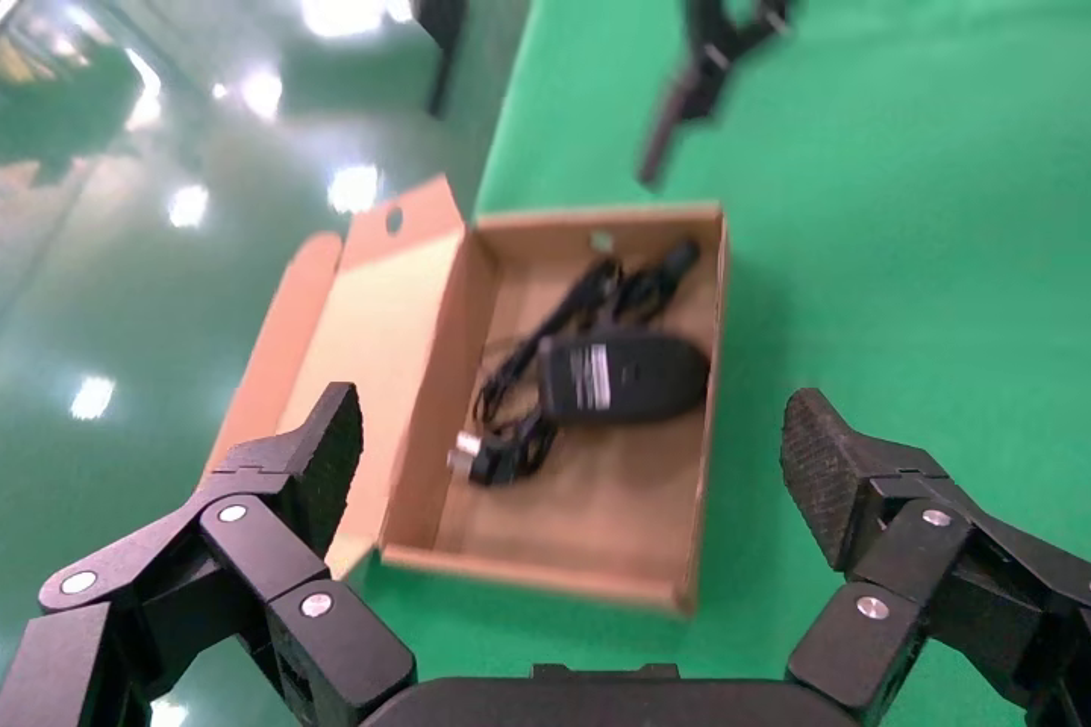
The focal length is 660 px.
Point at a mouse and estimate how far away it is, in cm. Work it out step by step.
Pixel: (622, 376)
Opposite edges: (539, 378), (707, 373)
Apparent span = sqrt((707 - 539)^2 + (378 - 373)^2) = 168 px
Real span: about 9.7 cm
Distance from the camera = focal length * real span / apparent span = 660 * 9.7 / 168 = 38.1 cm
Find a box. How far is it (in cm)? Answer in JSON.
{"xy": [555, 562], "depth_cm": 38.6}
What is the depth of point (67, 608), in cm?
8.6
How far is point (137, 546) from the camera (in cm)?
9.9
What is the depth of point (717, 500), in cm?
37.0
